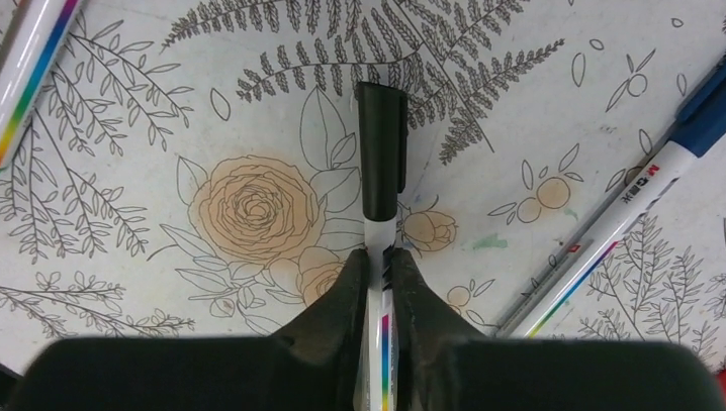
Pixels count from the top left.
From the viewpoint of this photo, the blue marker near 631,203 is 14 cm away.
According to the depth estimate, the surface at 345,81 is 13 cm from the camera.
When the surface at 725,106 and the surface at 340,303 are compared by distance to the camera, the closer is the surface at 340,303.
